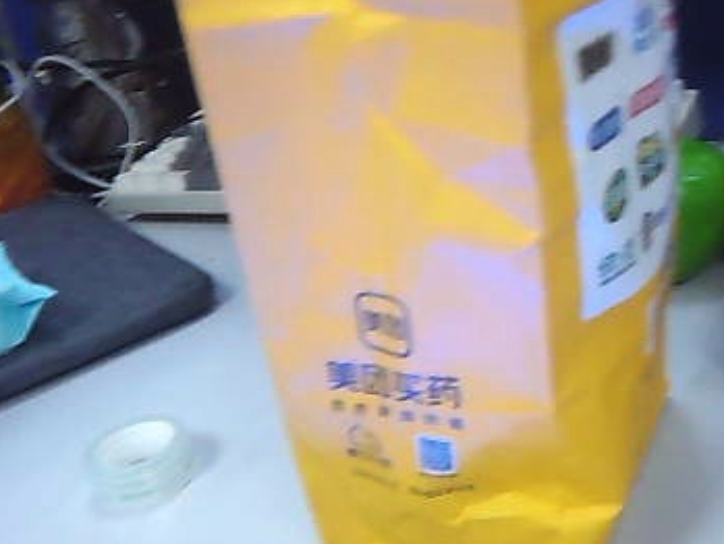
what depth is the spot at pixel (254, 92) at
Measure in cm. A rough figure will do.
26 centimetres
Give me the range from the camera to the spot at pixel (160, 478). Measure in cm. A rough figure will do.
44 centimetres
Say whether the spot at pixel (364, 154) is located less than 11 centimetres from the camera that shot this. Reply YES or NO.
NO
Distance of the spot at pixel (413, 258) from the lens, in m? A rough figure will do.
0.26 metres
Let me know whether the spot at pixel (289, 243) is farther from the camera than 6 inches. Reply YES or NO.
YES
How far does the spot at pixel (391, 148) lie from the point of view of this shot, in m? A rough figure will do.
0.25 metres
